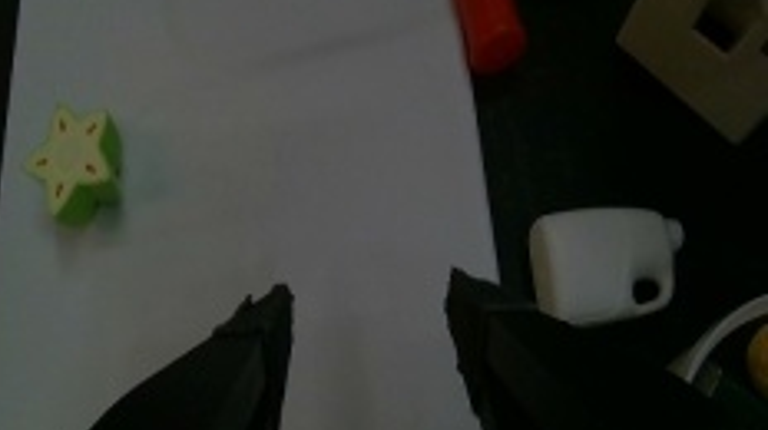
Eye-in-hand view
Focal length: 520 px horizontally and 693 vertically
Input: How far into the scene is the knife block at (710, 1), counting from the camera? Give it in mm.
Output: 246 mm.
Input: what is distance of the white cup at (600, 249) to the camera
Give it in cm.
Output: 24.0 cm.
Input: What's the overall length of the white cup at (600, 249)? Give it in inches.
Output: 2.5 in.
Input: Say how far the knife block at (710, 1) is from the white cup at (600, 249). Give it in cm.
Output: 10.5 cm.
